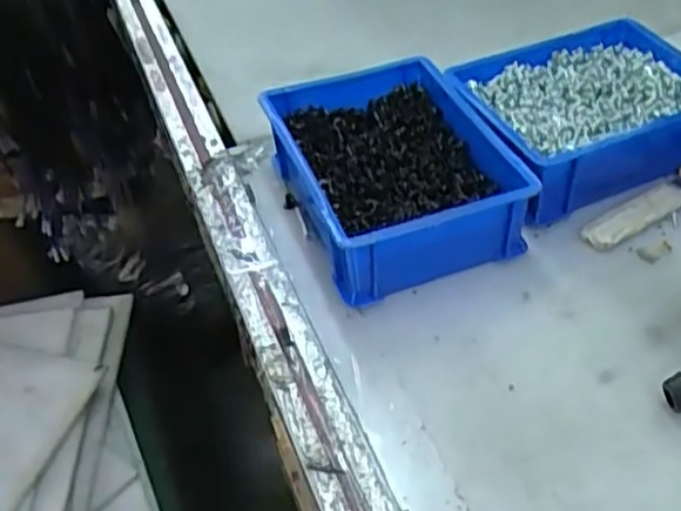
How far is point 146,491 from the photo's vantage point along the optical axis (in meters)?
1.076

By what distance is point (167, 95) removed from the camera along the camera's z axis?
0.690 m

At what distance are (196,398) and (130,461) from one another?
11.72 inches

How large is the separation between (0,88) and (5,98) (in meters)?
0.024

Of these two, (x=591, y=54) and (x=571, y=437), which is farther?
(x=591, y=54)

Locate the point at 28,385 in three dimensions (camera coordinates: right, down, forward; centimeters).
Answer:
(-46.9, 19.8, 114.7)

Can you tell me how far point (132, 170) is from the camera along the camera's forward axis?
1.225 metres

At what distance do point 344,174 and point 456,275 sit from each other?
116 mm

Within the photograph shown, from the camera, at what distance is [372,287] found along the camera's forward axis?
494mm

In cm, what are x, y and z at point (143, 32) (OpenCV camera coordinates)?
(-19.0, -21.6, 73.9)

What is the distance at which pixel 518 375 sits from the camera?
450 millimetres

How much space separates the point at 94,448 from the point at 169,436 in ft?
0.974

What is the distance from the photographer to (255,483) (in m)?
1.361

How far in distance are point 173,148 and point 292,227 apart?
0.502ft

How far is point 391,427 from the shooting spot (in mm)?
434

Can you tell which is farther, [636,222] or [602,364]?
[636,222]

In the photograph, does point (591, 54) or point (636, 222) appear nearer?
point (636, 222)

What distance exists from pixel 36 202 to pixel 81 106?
0.182 m

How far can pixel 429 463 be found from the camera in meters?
0.412

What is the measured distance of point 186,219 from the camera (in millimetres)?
1392

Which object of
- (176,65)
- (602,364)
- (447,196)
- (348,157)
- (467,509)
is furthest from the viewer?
(176,65)

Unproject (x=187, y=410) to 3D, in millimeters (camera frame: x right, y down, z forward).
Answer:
(-283, 289, 1381)

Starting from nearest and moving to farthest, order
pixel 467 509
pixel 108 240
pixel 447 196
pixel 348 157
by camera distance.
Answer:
pixel 467 509, pixel 447 196, pixel 348 157, pixel 108 240
